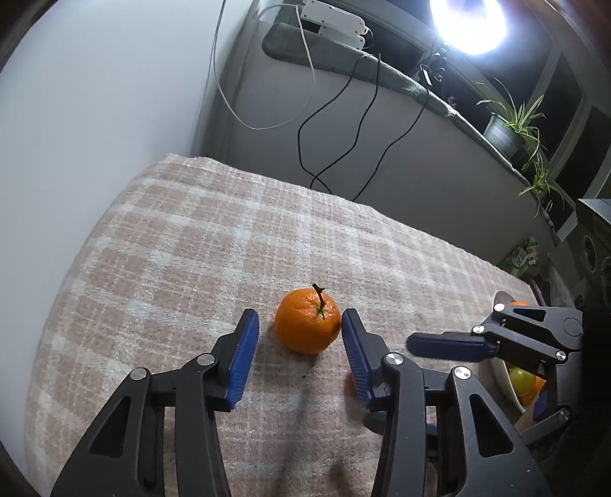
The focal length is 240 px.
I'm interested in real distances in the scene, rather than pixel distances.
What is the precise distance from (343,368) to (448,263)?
0.221m

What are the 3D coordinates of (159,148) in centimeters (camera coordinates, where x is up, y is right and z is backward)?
(12.5, -16.8, -22.0)

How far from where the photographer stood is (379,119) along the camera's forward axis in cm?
40.2

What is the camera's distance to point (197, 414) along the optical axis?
5.0cm

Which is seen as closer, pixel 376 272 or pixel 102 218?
pixel 102 218

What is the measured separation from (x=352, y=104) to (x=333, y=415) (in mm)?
473

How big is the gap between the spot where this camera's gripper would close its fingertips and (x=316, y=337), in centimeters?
1.9

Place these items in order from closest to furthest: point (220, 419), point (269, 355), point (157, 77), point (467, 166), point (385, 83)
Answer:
point (220, 419)
point (269, 355)
point (157, 77)
point (385, 83)
point (467, 166)

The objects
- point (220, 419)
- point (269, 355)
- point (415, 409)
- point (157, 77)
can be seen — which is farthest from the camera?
point (157, 77)

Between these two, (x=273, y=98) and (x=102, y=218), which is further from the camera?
(x=273, y=98)

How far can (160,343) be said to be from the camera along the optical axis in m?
0.102

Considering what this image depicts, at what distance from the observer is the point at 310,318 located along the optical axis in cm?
11.5

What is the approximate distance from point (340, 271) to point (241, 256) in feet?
0.253

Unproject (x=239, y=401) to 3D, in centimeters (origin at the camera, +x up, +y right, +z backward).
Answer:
(-7.4, -3.1, -9.8)

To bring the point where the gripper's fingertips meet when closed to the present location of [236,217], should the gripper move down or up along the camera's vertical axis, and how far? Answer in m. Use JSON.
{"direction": "up", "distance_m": 0.064}

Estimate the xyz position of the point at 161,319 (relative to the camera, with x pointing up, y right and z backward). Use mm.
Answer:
(-36, -78, -110)

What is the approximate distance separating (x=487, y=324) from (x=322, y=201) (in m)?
0.189

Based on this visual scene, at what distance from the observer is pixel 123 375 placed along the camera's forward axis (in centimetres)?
8.1

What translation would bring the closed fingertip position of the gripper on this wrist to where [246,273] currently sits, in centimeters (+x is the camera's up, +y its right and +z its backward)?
(2.2, -3.6, -2.2)

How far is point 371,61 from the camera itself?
32.2cm

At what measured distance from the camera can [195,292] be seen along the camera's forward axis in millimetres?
129

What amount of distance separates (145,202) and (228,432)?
172 millimetres

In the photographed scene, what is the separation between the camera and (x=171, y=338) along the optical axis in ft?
0.350

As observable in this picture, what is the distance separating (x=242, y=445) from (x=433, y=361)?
155 mm

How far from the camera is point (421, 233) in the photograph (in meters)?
0.289

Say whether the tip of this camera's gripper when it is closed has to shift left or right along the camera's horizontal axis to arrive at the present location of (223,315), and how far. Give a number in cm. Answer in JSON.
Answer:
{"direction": "left", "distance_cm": 4.4}

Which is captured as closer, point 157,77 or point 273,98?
point 157,77
